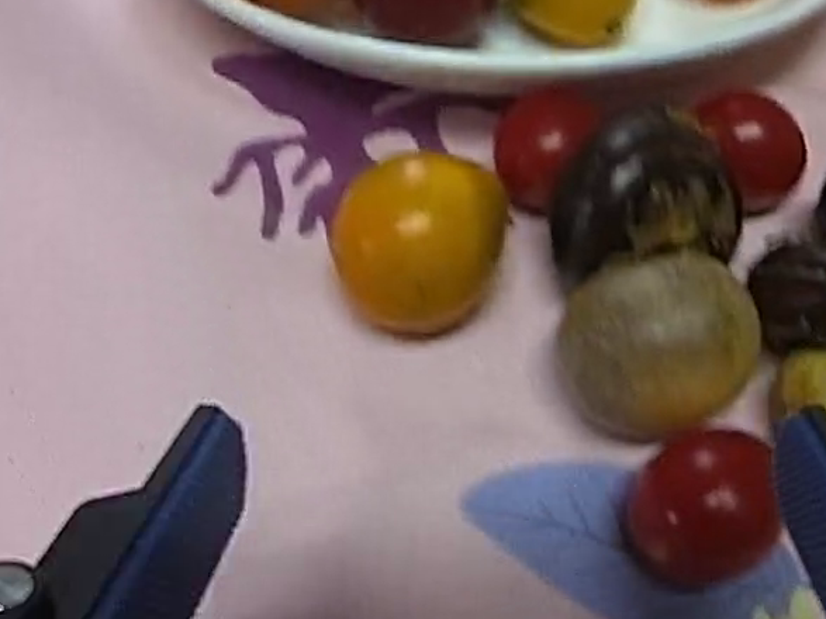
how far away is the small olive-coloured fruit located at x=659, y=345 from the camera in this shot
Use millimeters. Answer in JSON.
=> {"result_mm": 159}
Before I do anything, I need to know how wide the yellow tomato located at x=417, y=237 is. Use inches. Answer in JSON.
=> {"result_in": 1.4}
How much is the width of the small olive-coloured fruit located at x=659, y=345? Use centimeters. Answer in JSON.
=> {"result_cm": 4.0}
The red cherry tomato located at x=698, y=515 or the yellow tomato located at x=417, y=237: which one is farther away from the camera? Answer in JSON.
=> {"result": "yellow tomato"}
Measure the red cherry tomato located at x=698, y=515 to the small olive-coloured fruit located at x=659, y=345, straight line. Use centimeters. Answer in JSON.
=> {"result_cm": 3.3}
